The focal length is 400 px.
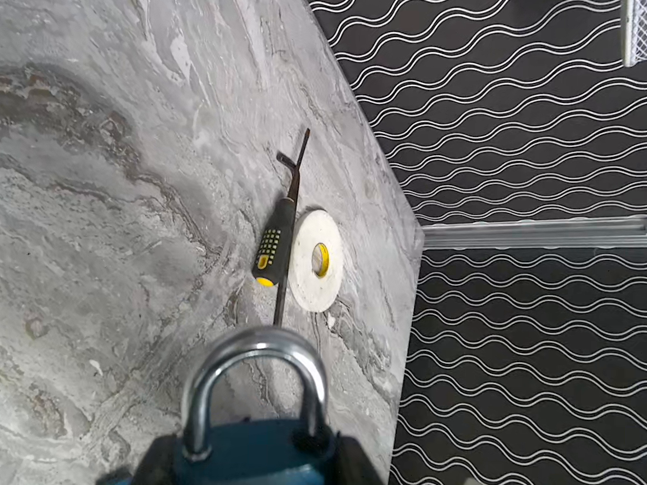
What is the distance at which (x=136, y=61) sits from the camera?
0.939 ft

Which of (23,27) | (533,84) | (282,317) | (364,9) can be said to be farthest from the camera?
(533,84)

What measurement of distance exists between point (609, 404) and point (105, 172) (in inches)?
29.51

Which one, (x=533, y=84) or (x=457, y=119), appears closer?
(x=533, y=84)

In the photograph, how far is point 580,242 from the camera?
0.812 m

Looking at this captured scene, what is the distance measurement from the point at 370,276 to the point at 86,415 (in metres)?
0.470

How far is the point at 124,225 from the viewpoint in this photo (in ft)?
0.908

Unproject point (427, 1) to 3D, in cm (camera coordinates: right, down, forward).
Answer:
(13.0, -29.2, 53.0)

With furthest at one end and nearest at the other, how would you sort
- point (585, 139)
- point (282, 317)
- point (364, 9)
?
point (585, 139), point (364, 9), point (282, 317)

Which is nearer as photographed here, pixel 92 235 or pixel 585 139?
pixel 92 235

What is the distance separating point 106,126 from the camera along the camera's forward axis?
0.866 feet

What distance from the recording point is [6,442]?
208 mm

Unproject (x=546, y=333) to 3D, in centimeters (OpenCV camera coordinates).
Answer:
(37.2, 14.4, 75.7)

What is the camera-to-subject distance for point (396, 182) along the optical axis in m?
0.771

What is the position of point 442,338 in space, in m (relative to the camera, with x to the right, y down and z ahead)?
(0.224, 0.174, 0.836)

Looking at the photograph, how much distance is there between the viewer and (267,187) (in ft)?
1.402

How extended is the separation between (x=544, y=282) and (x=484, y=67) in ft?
1.324

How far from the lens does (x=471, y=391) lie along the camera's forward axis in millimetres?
760

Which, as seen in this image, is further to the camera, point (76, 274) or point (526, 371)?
point (526, 371)

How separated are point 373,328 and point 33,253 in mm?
527

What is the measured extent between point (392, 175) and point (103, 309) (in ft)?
1.919

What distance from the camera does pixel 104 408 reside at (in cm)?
26.2

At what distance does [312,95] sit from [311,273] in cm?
21.6
